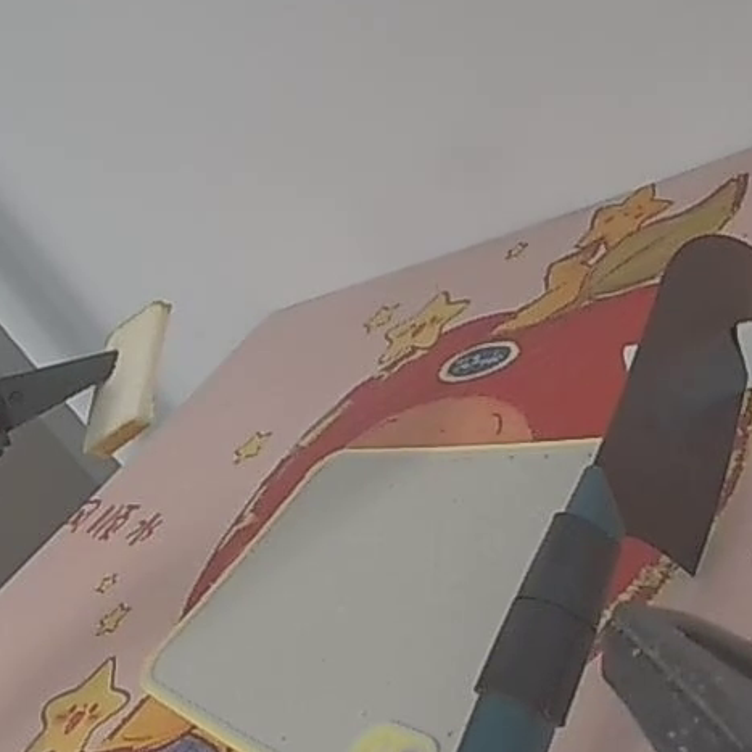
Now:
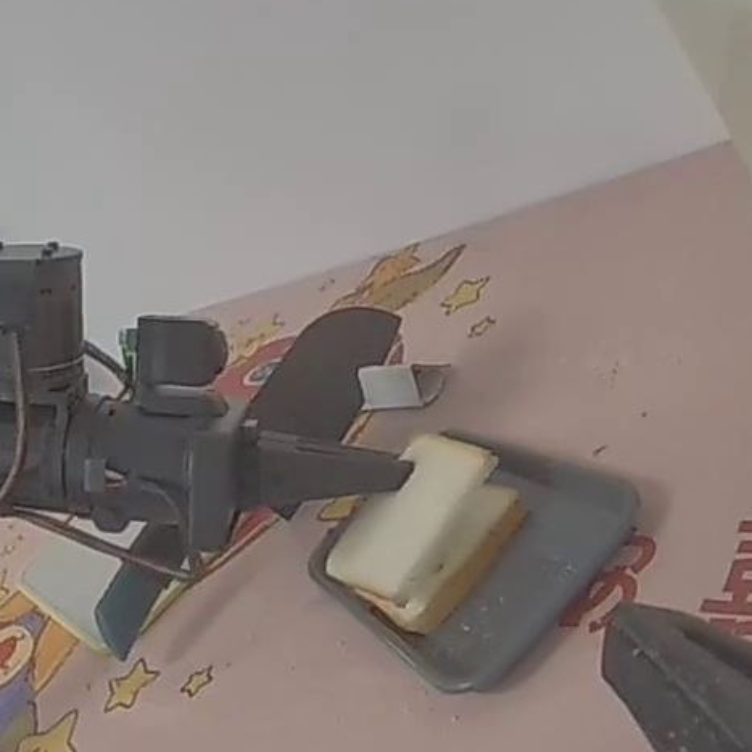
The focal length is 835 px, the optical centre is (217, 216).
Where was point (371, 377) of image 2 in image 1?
[751, 340]
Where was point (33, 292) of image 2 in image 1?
moved
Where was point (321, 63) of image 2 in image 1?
out of view
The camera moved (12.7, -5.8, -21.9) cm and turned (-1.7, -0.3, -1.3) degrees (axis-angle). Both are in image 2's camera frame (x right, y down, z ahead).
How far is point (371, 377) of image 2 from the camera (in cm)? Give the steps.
Same point in image 1: (751, 340)
Lens distortion: too large to triangulate
Estimated depth ~ 52.0 cm
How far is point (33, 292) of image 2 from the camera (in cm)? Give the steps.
Same point in image 1: it moved, so can't triangulate
Estimated depth ~ 37.5 cm
